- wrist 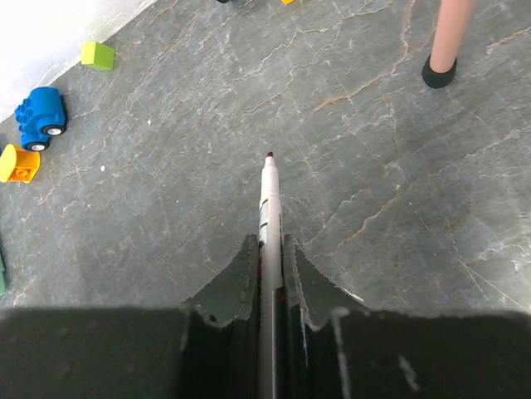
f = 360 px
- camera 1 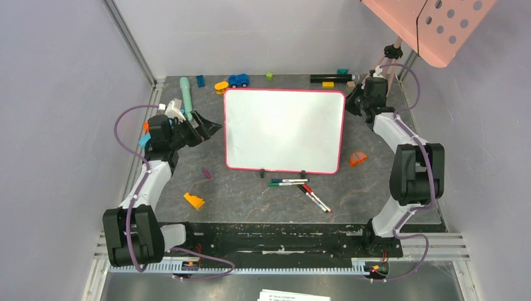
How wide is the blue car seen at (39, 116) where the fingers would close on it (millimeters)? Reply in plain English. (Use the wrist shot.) Maybe 62 mm.
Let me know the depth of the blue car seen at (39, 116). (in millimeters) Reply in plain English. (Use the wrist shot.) Depth: 453 mm.
